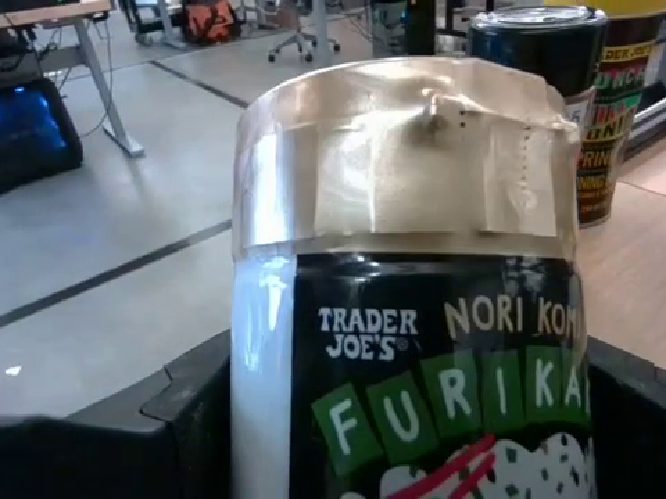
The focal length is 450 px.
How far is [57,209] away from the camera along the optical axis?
2.207 metres

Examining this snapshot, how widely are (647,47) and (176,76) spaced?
4.357 m

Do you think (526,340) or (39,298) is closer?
(526,340)

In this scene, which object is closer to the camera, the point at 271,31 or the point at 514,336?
the point at 514,336

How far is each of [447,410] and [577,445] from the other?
0.021 meters

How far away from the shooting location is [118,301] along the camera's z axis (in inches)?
62.43

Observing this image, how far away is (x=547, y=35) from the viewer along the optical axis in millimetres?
134

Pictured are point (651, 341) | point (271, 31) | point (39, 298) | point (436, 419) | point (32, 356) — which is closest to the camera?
point (436, 419)

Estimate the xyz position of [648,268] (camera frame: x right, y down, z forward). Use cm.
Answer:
(14.0, 0.8, 19.3)

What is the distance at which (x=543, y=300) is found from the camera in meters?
0.065

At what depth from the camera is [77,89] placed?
11.284ft

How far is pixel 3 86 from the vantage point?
7.312 ft

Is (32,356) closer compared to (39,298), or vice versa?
(32,356)

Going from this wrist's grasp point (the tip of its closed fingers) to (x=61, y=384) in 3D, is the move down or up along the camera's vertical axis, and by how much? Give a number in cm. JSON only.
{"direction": "down", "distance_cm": 36.9}

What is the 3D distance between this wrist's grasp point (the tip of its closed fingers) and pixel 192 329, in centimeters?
142.6

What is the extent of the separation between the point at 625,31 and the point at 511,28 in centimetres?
7.0

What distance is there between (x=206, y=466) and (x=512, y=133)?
0.224ft

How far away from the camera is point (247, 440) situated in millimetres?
68

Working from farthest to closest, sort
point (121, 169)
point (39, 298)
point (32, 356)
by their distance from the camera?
point (121, 169) > point (39, 298) > point (32, 356)

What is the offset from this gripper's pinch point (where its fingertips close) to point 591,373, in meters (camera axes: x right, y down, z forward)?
(0.029, 0.000, -0.037)

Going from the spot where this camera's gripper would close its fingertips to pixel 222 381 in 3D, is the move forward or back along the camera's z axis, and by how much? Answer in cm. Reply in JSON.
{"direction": "back", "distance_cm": 3.5}

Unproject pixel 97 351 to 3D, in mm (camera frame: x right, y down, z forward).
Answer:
(-725, 315, 1397)

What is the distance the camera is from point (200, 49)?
478.8cm

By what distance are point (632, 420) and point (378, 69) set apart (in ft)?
0.210

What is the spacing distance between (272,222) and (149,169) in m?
2.654

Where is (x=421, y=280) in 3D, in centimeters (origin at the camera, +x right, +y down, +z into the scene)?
(1.2, 0.4, 6.1)

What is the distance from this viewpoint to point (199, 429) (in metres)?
0.066
